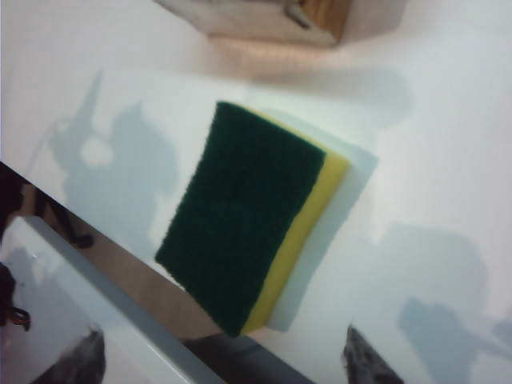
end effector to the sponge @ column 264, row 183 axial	3 inches
